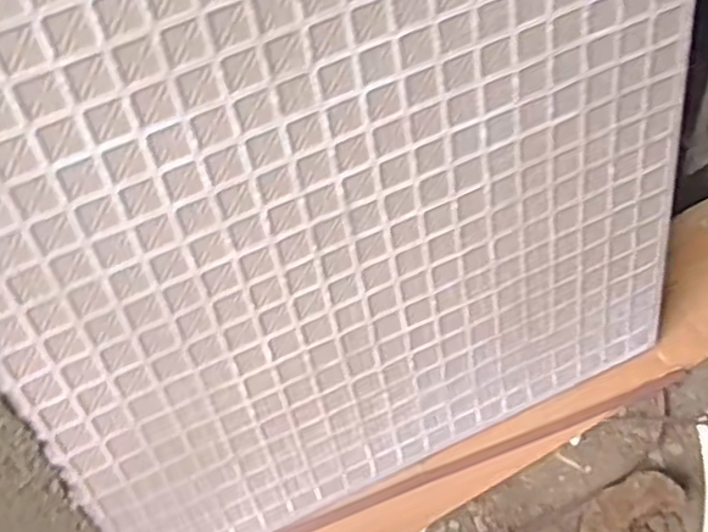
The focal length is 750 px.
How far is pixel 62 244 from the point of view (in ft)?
1.286

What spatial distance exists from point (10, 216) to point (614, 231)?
424 millimetres

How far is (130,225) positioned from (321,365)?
184 millimetres

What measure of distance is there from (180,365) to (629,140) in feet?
1.108

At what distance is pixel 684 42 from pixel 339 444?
1.212 ft

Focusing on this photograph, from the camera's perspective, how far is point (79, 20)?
33.1cm

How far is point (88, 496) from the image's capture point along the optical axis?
504mm

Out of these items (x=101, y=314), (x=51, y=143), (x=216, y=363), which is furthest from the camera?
(x=216, y=363)

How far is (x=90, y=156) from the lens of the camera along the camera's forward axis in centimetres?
37.0

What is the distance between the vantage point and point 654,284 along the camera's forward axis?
0.642 m

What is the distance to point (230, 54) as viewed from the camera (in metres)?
0.372

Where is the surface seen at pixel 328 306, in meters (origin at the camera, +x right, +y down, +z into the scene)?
(-0.018, 0.027, 0.500)

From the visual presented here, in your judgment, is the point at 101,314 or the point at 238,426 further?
the point at 238,426

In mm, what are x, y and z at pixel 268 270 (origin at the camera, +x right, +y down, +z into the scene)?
(-53, 2, 462)

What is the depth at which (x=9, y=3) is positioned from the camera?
0.314 metres

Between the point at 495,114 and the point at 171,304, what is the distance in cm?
22.9

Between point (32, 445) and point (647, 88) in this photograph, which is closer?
point (32, 445)

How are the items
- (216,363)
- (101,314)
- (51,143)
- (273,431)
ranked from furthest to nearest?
(273,431) → (216,363) → (101,314) → (51,143)

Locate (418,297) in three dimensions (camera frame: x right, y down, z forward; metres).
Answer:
(0.044, 0.021, 0.532)

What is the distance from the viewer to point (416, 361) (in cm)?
56.7

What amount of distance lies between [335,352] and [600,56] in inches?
10.10

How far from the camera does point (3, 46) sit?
323 mm

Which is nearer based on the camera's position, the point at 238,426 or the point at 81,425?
the point at 81,425
